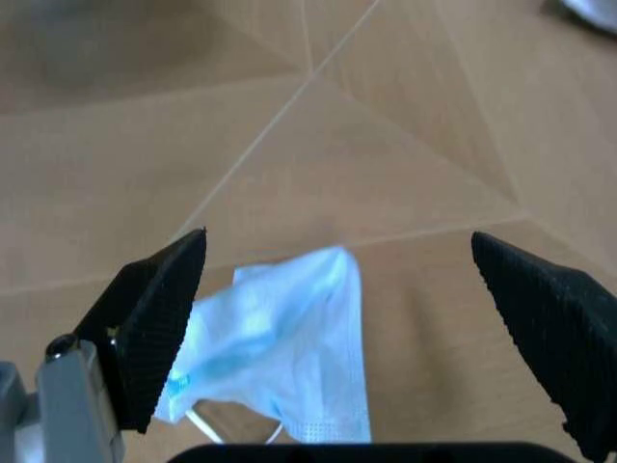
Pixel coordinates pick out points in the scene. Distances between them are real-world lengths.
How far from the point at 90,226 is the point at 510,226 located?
323mm

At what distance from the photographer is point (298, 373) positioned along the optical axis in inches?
7.01

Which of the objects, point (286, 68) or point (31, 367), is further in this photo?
point (286, 68)

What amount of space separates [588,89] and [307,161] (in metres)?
0.255

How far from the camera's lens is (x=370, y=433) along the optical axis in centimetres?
17.8

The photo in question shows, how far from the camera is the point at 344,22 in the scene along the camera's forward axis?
324mm

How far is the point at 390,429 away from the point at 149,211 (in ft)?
0.693

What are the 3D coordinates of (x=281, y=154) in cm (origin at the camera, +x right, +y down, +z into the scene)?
(-2.0, -5.0, 26.2)

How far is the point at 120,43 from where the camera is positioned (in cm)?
33.2

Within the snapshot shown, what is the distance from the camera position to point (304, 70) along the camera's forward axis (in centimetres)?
30.0

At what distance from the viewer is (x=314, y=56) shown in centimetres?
30.7

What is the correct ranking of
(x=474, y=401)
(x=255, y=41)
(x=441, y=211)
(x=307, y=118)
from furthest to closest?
1. (x=255, y=41)
2. (x=307, y=118)
3. (x=441, y=211)
4. (x=474, y=401)

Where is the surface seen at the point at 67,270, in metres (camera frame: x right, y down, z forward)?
(-0.179, 0.021, 0.231)

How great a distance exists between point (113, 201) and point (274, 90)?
15.7 cm

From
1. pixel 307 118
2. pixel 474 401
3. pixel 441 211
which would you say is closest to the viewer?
pixel 474 401

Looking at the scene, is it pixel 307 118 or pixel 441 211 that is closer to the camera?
pixel 441 211

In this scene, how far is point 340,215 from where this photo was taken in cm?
23.6

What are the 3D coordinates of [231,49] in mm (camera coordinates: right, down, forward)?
(-75, -142, 317)

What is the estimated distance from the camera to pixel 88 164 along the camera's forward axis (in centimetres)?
26.9

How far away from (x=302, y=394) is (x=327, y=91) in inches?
7.99

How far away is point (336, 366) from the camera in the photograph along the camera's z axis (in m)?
0.180

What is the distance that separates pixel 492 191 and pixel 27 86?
1.458ft
